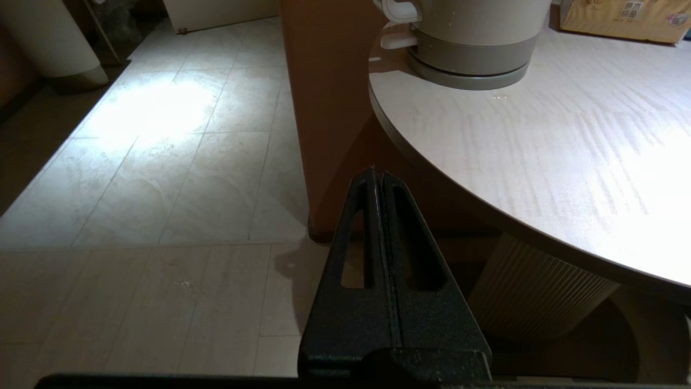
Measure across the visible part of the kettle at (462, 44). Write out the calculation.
Actual size: about 15.5 cm
Endpoints: (381, 44), (534, 44)
Size in pixels = 534 - 381 = 153 px
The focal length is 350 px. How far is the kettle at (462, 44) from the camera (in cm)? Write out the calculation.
Distance from the camera = focal length * actual size / size in pixels = 350 * 15.5 / 153 = 35.5 cm
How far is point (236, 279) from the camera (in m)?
1.007
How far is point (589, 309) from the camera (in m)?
0.714
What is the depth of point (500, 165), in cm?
29.5
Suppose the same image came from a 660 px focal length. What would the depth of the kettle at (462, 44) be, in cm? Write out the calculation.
Distance from the camera = focal length * actual size / size in pixels = 660 * 15.5 / 153 = 66.9 cm
